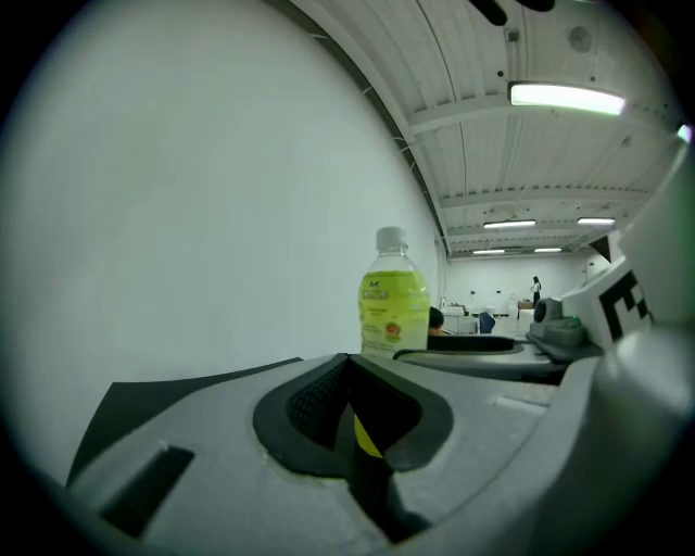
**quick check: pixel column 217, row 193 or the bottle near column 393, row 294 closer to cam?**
bottle near column 393, row 294

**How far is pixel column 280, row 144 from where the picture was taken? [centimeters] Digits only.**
39.4

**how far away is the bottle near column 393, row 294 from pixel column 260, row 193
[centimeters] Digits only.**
41.3

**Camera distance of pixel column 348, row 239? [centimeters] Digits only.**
66.1

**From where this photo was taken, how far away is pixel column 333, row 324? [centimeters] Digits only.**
56.9

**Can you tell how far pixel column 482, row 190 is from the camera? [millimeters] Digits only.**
2202

